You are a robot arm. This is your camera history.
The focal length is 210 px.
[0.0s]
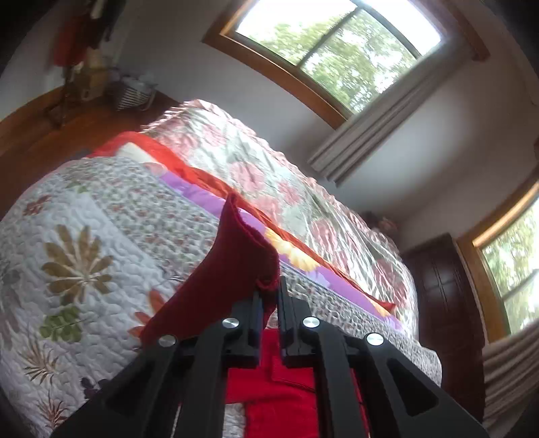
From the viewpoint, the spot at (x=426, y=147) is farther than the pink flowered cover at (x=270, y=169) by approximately 0.2 m.
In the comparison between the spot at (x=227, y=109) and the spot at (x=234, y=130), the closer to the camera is the spot at (x=234, y=130).
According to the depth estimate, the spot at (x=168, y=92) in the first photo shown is 1.5 m from the camera.
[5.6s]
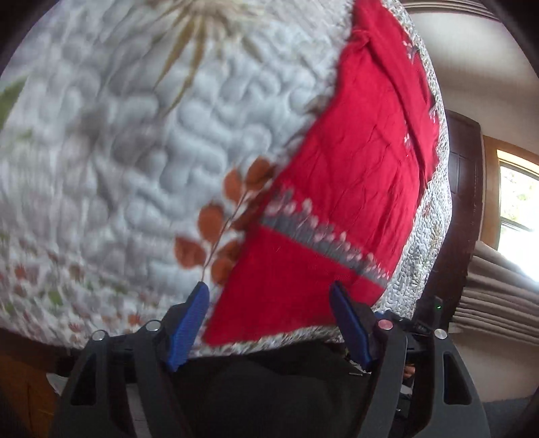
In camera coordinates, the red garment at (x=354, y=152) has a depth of 0.2 m.
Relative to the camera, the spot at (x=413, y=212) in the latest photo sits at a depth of 0.4 m.
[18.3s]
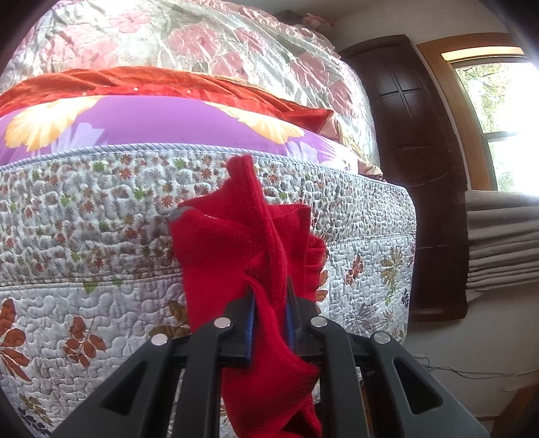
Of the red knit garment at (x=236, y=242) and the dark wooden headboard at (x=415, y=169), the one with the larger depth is the dark wooden headboard.
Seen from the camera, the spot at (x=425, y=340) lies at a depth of 0.9 m.
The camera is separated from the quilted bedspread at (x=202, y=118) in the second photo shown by 0.1 m.
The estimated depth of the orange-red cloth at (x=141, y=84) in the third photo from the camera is 0.4 m.
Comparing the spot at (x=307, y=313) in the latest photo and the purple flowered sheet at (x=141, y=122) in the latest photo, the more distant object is the purple flowered sheet at (x=141, y=122) in the latest photo.
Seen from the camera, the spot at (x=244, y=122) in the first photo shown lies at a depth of 1.6 m.
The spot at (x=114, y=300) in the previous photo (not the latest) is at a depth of 0.1 m.
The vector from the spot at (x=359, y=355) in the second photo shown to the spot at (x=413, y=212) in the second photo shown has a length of 0.5 m.
